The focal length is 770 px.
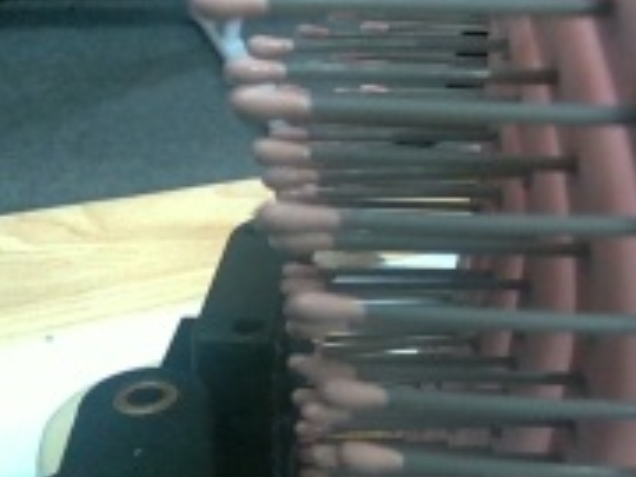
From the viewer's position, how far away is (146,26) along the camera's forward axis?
1.783 m

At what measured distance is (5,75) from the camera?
1.519m

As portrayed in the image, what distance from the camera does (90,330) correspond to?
0.984 feet

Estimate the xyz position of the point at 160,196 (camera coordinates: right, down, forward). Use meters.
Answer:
(-0.082, -0.022, 0.405)

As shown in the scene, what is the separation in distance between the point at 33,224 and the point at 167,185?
102.3 centimetres

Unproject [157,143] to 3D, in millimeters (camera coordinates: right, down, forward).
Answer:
(-303, -180, 1466)

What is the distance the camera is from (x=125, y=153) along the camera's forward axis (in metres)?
1.422

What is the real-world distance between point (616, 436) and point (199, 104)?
5.190ft

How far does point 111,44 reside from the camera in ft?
5.551

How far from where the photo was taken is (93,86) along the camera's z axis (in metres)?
1.558

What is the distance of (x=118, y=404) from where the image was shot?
77mm

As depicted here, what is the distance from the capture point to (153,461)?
0.224 ft

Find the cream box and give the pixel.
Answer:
(58, 439)
